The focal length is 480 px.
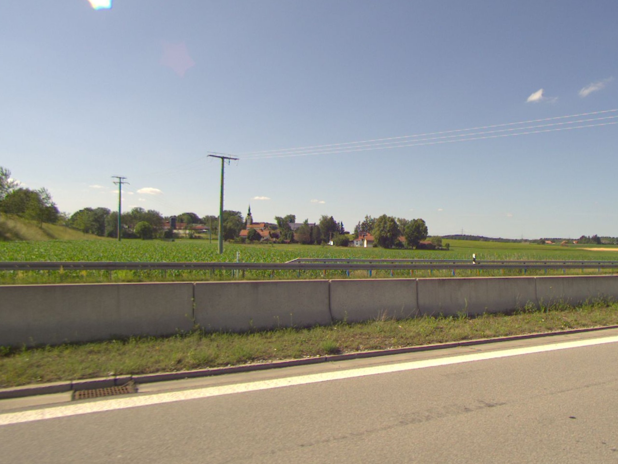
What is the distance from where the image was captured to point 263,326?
25.2ft

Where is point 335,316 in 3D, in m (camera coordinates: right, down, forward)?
(0.48, 1.41, 8.31)

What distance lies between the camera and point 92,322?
683 centimetres

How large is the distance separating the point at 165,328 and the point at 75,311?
1.17 m

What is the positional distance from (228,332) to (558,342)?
17.5 feet

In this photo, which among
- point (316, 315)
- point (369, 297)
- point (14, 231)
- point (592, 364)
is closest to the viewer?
point (592, 364)

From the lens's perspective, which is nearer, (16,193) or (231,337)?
(231,337)

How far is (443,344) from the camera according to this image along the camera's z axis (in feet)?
24.9

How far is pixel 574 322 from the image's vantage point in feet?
30.6

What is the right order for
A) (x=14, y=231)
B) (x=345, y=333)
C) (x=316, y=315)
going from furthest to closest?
(x=14, y=231), (x=316, y=315), (x=345, y=333)

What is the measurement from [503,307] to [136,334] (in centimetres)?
734

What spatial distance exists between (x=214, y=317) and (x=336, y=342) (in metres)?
1.95

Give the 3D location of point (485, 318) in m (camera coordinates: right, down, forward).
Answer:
(3.43, 1.62, 8.91)

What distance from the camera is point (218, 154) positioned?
61.2 meters

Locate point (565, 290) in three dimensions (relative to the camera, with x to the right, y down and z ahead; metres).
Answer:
(6.40, 1.41, 11.28)

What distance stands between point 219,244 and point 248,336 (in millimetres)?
54485

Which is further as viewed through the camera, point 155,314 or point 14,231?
point 14,231

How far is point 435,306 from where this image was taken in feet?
30.6

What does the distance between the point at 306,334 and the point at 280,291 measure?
39.4 inches

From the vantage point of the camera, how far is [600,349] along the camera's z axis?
6.95m

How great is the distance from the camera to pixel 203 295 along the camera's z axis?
24.8ft

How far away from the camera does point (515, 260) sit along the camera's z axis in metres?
28.6

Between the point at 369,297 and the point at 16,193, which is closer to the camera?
the point at 369,297
